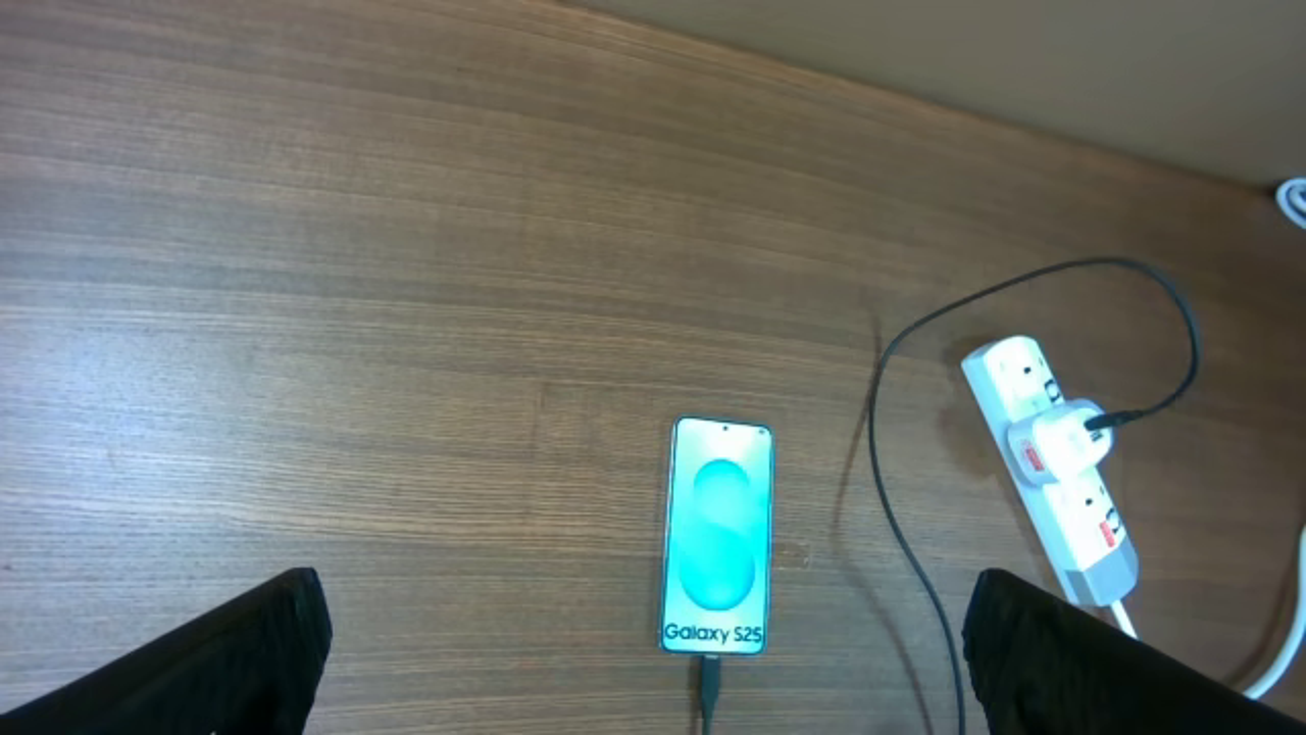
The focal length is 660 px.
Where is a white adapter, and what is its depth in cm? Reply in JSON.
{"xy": [1035, 421], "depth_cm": 46.3}
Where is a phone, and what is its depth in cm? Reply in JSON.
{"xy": [723, 450], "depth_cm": 43.6}
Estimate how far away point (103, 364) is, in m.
0.356
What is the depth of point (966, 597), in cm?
47.5
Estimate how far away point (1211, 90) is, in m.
0.552
